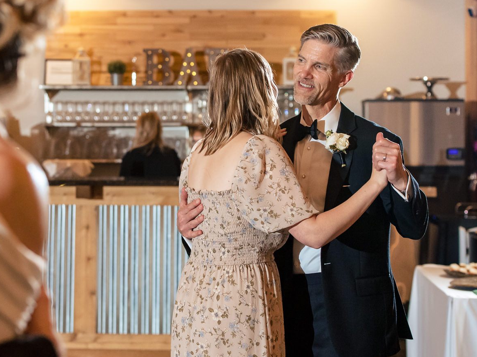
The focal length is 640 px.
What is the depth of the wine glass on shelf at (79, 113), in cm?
695.3
